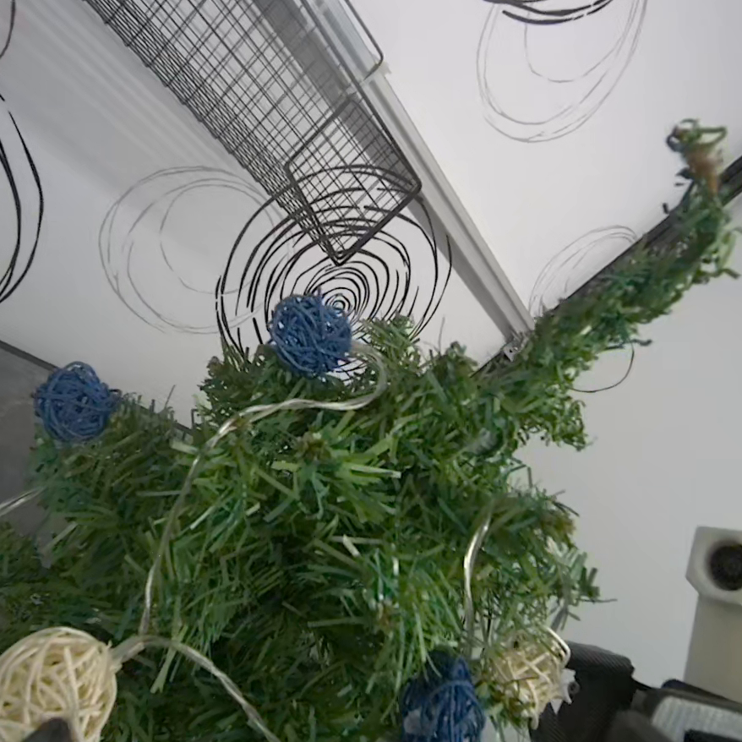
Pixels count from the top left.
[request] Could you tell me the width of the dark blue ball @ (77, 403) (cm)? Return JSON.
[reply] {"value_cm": 2.8}
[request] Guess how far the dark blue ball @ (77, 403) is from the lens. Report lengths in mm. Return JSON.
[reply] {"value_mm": 222}
